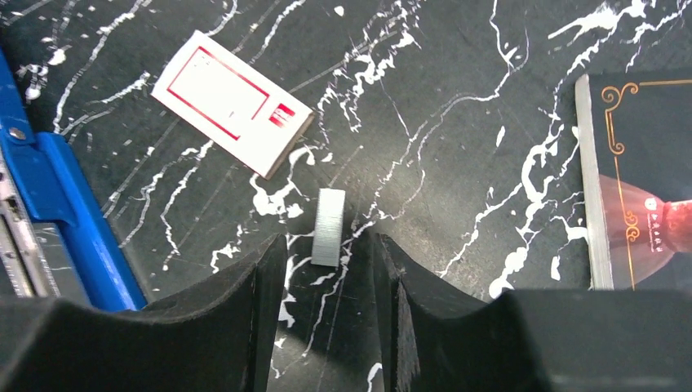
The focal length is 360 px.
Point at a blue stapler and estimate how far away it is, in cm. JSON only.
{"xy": [61, 255], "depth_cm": 15.5}
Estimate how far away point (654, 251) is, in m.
0.157
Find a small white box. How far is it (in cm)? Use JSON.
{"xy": [217, 93], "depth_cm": 16.6}
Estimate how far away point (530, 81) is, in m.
0.175
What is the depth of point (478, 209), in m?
0.172
